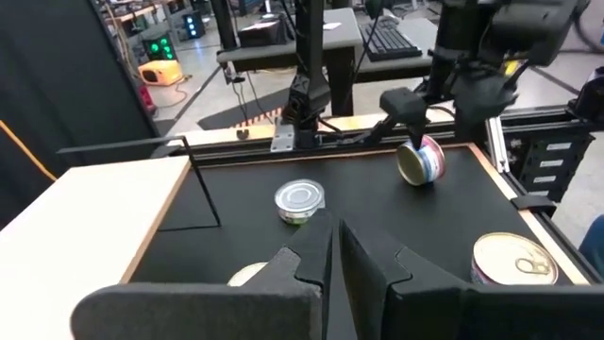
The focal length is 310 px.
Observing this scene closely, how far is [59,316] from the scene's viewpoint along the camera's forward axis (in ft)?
0.877

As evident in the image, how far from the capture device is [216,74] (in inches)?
171.03

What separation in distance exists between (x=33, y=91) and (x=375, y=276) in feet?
6.509

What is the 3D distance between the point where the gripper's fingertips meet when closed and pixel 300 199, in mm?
432

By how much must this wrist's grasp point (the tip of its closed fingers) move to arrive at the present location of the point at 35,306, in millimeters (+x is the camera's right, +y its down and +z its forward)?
(-258, 103, 169)

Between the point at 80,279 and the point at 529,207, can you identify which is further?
the point at 529,207

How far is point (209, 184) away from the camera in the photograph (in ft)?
2.225

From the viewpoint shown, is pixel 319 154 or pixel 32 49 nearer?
pixel 319 154

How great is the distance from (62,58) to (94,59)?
0.480 feet

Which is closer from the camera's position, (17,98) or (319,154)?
(319,154)

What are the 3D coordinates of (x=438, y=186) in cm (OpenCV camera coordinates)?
(25.3, 2.4, 57.6)

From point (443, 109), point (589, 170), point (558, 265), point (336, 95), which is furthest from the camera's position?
point (589, 170)

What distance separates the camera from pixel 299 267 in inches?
2.54

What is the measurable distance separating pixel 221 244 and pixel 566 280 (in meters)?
0.500

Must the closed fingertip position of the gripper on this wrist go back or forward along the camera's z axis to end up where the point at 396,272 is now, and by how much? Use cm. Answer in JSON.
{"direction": "back", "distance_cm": 4.7}

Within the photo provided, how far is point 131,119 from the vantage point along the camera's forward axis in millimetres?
1882

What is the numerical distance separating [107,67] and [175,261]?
1.670 meters

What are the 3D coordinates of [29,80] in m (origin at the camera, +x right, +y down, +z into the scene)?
(-1.317, -0.445, 1.449)

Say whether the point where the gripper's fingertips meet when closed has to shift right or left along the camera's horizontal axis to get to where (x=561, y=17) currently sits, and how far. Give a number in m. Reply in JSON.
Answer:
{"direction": "right", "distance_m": 0.242}

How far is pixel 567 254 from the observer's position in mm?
425

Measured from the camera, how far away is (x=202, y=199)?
2.082 feet

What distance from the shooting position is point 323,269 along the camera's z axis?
0.212 ft

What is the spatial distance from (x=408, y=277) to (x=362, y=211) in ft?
1.630

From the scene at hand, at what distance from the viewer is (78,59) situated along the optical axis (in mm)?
1583

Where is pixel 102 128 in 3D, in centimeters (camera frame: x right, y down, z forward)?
(-117.4, -26.0, 175.8)

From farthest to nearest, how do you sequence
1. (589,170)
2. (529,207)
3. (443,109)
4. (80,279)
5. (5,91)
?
(589,170) > (5,91) > (443,109) > (529,207) > (80,279)

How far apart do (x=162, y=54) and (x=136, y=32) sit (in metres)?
0.432
